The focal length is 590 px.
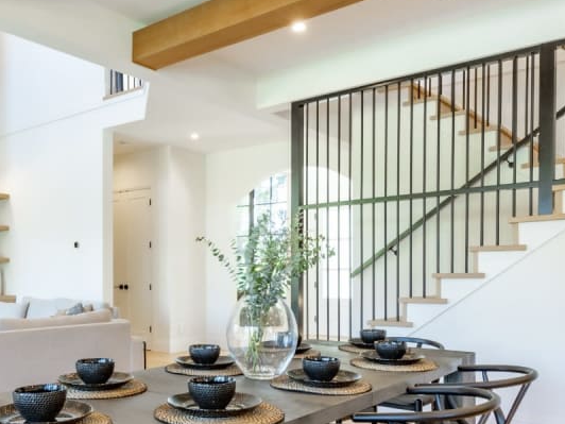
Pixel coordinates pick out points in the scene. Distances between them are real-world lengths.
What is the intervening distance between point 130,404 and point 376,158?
5313 millimetres

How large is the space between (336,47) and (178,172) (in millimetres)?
3146

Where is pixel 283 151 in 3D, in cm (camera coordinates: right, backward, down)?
(-5, -739, -69)

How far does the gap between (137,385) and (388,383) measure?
854 mm

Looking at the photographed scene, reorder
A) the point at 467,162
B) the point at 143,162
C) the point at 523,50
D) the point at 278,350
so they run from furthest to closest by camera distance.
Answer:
1. the point at 143,162
2. the point at 467,162
3. the point at 523,50
4. the point at 278,350

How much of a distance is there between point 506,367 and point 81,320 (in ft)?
8.71

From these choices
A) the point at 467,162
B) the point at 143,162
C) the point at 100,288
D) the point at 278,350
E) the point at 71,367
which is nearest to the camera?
the point at 278,350

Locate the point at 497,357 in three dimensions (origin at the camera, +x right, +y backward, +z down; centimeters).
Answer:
(139, -415, 99)

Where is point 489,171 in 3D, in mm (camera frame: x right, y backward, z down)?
(1694, -5503, -300)

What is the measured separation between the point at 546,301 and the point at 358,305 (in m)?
2.81

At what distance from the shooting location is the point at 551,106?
4369mm

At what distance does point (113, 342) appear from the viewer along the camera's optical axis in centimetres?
403

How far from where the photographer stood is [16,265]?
24.0 feet

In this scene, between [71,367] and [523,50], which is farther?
[523,50]

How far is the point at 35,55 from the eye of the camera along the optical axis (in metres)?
7.34

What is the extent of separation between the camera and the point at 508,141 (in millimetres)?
6023

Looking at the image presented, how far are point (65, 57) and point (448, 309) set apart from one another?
515 centimetres

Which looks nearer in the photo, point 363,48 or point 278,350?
point 278,350

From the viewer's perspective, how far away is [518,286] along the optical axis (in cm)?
414

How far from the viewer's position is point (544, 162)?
427cm

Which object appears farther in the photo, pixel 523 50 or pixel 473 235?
pixel 473 235

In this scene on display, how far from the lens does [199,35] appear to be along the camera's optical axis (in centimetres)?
414

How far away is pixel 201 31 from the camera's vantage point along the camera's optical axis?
13.6ft
